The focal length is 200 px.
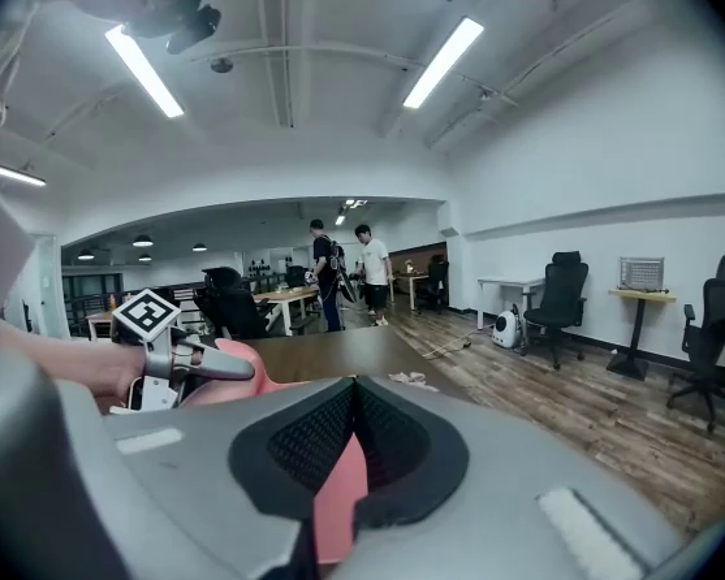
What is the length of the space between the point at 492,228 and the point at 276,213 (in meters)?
4.285

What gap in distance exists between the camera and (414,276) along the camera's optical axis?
12.773 feet

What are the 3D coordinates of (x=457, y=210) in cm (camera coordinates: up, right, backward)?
(134.2, 162.0, -300.5)

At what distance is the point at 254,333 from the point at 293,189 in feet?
7.008

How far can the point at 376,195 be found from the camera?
2.724 metres

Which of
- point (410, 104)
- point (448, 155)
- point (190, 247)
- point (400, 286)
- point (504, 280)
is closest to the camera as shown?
point (410, 104)

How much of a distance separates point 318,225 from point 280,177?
917 millimetres

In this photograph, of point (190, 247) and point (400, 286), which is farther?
point (400, 286)

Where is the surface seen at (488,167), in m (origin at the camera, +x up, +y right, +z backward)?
(1.719, 1.808, -2.225)

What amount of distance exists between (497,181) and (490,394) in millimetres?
2593

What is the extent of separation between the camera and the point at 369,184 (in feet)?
8.779

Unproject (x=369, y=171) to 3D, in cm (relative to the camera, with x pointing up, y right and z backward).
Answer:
(177.8, 10.5, -264.8)

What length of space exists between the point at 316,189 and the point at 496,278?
267.7 centimetres

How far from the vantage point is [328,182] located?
2.533 metres

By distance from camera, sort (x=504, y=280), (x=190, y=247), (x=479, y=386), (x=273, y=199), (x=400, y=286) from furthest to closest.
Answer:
1. (x=400, y=286)
2. (x=190, y=247)
3. (x=273, y=199)
4. (x=504, y=280)
5. (x=479, y=386)

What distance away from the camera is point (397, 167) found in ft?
8.987

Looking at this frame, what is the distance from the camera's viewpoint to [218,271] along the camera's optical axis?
0.964 meters

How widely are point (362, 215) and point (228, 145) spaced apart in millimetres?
3339

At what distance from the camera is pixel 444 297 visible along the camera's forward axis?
12.045ft

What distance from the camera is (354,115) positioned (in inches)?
89.41

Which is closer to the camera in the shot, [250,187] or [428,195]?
[250,187]

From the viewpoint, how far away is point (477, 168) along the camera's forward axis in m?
2.416

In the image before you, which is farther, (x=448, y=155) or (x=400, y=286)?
(x=400, y=286)
